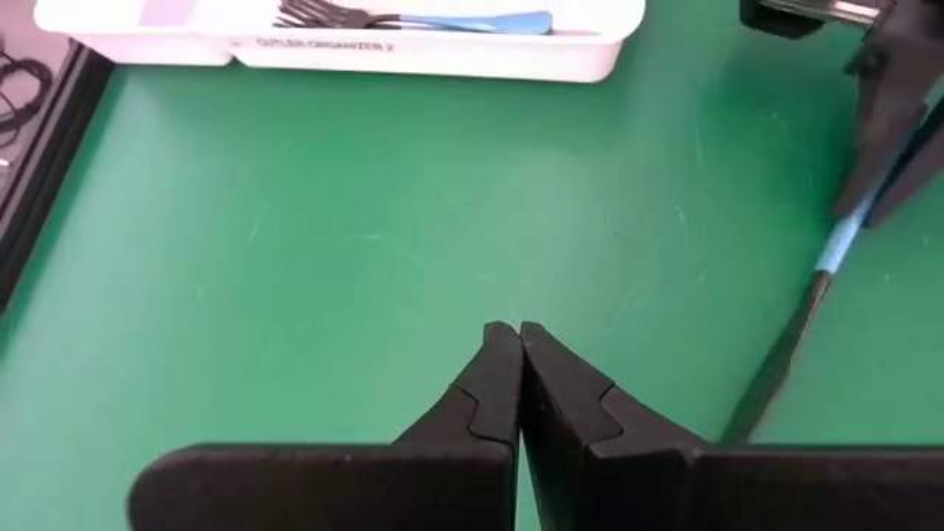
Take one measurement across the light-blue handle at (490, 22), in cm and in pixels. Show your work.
True span ≈ 8.9 cm
Edge pixels: (410, 22), (550, 22)
Apparent span = 550 - 410 = 140 px
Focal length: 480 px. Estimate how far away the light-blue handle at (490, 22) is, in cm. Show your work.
Depth = focal length · true span / apparent span = 480 · 8.9 / 140 = 30.5 cm
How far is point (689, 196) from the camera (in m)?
0.25
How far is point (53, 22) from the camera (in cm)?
31.5
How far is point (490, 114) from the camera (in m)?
0.28
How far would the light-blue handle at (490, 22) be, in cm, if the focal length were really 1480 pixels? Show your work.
Depth = focal length · true span / apparent span = 1480 · 8.9 / 140 = 94.1 cm
